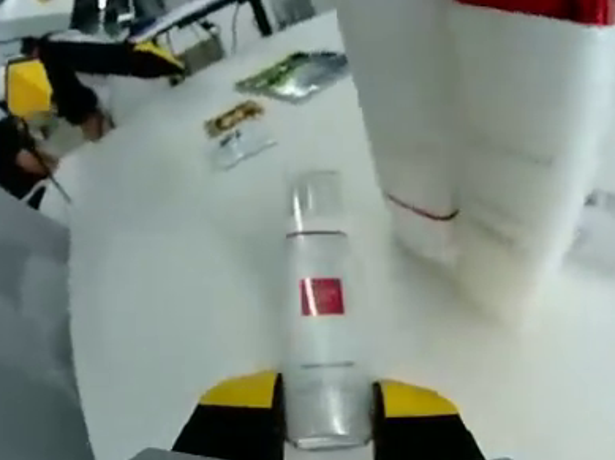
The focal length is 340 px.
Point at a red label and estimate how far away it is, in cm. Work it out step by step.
Pixel: (320, 291)
Endpoints: (301, 297), (342, 297)
Size in pixels = 342 - 301 = 41 px
True size ≈ 1.4 cm
Distance from the camera = focal length × true size / size in pixels = 340 × 1.4 / 41 = 11.6 cm
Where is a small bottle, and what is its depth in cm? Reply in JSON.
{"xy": [328, 383], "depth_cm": 9.5}
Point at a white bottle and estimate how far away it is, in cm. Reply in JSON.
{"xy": [535, 11], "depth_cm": 4.8}
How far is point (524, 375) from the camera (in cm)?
10.9
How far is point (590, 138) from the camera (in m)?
0.064
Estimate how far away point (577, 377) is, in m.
0.099
